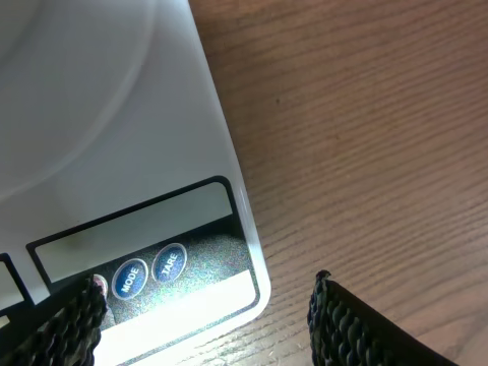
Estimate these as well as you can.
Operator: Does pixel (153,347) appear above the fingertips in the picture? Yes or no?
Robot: No.
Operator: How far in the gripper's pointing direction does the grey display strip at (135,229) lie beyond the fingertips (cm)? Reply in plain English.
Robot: Along where the gripper points, the separation between its tips and the grey display strip at (135,229) is 2.1 centimetres.
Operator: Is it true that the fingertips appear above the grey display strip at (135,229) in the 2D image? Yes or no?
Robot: No.
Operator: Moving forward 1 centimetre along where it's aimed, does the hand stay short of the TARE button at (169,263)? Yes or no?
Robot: yes
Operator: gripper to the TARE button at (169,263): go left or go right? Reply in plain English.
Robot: For alignment with the TARE button at (169,263), the direction of travel is left.
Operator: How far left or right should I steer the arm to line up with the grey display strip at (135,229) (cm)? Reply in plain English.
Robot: The horizontal offset in the image from the tool tip to the grey display strip at (135,229) is 2.3 centimetres left.
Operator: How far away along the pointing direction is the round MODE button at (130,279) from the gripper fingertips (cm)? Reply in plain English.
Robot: Along where the gripper points, the separation between its tips and the round MODE button at (130,279) is 1.6 centimetres.
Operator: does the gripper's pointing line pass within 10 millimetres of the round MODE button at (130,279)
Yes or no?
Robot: no
